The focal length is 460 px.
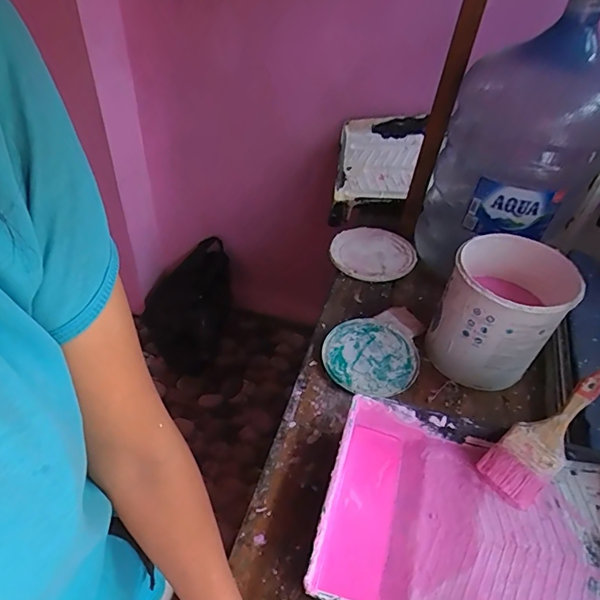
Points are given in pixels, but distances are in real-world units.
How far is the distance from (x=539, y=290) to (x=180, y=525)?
2.283 ft

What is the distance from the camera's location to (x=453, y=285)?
73.4cm

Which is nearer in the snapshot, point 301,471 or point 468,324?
point 301,471

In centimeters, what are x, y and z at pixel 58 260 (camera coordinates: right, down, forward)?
(-10.9, -1.7, 20.8)

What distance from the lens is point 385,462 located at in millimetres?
636

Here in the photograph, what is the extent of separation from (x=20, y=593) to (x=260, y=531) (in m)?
0.409

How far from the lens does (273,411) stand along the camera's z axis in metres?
1.527

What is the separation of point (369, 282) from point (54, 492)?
2.702 ft

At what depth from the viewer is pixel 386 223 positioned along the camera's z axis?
1099mm

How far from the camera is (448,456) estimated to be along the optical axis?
2.043 feet

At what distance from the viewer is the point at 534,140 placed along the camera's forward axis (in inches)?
29.82

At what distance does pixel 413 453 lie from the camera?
628mm

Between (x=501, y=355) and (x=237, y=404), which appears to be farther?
(x=237, y=404)

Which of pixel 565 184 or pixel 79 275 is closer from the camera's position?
pixel 79 275

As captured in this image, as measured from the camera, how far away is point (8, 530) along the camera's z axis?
0.595ft

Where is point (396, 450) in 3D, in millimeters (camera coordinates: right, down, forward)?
(138, 216, 642)

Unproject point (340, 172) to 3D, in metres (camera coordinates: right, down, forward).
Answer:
(0.101, -0.314, 1.247)

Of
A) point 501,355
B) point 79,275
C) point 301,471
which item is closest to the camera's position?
point 79,275

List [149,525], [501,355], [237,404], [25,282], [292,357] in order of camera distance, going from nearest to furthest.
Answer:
1. [25,282]
2. [149,525]
3. [501,355]
4. [237,404]
5. [292,357]

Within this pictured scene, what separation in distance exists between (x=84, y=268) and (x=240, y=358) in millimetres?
1508

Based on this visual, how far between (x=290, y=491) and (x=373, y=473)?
119 mm

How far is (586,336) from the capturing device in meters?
0.861

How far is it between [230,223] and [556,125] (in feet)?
3.631
